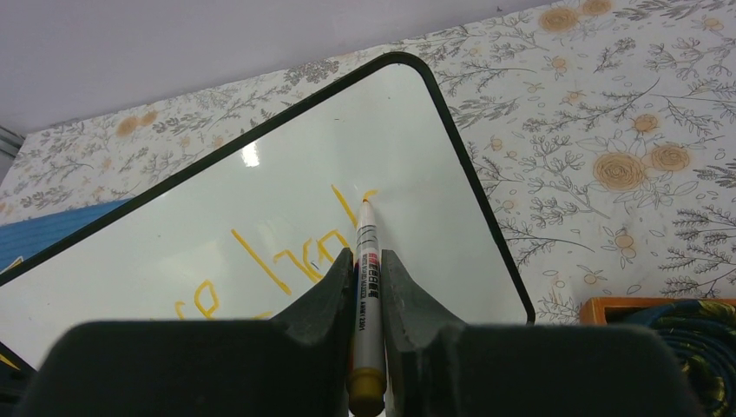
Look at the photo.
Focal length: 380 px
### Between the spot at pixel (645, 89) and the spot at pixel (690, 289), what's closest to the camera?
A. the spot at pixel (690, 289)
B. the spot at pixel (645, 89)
A

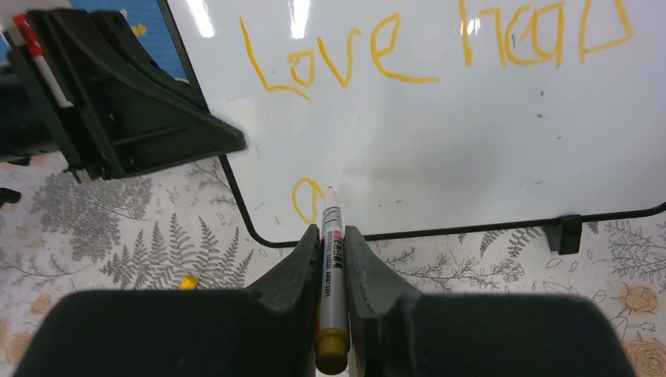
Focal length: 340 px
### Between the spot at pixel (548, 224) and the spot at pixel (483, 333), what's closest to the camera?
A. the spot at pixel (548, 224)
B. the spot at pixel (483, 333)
B

